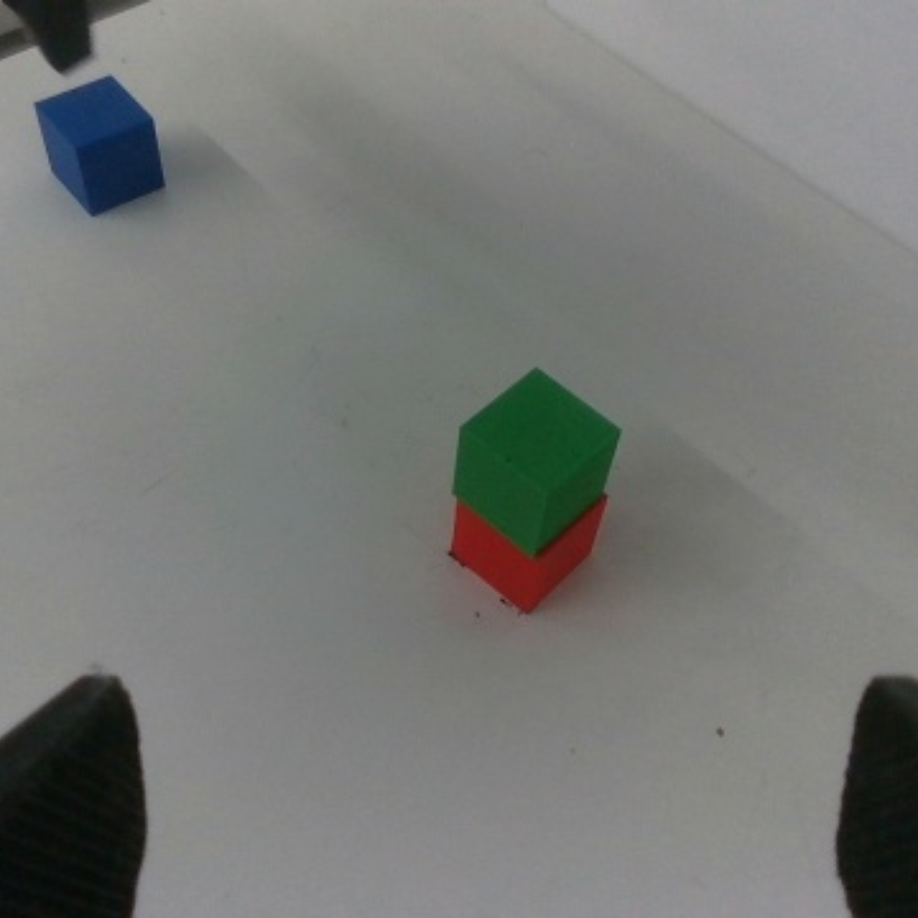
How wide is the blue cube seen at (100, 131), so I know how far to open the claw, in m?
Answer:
about 0.066 meters
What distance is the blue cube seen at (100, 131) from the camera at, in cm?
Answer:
about 64.9 centimeters
